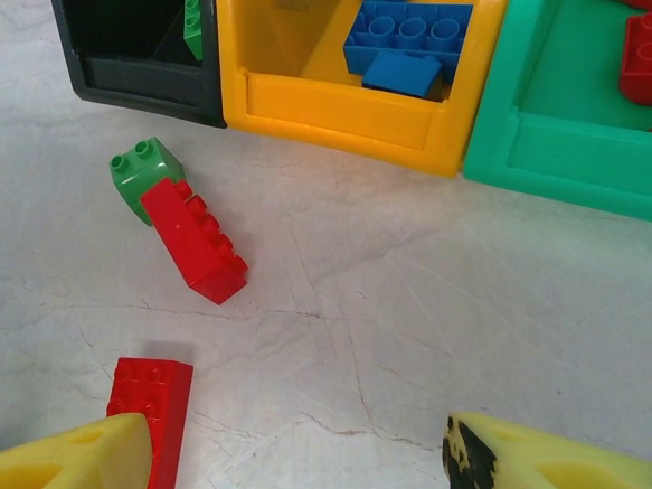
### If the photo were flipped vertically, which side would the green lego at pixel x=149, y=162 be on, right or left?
left

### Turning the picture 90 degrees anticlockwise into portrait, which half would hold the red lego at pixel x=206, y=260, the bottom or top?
bottom

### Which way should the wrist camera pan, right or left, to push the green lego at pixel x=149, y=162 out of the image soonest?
right

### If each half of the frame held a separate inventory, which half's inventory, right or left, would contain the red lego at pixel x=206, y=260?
left

